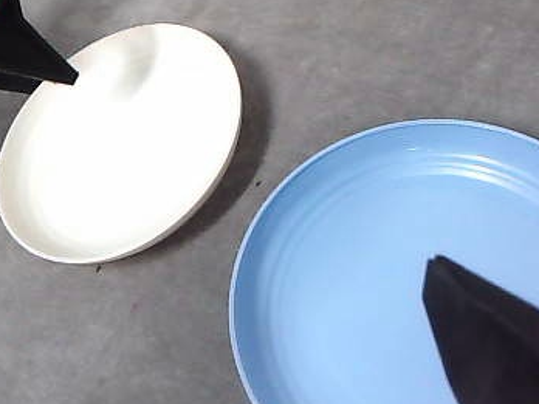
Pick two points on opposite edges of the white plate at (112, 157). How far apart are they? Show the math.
Real size ≈ 19.4 cm
Opposite edges: (17, 239), (223, 53)
Size in the image = sqrt((223 - 17)^2 + (239 - 53)^2) = 278 px
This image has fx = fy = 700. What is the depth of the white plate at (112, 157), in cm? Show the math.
Depth = focal length * real size / size in the image = 700 * 19.4 / 278 = 48.8 cm
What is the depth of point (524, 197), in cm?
36.1
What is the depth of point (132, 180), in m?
0.490
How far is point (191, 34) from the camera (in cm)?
52.2
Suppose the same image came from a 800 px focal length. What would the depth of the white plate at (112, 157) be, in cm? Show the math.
Depth = focal length * real size / size in the image = 800 * 19.4 / 278 = 55.8 cm
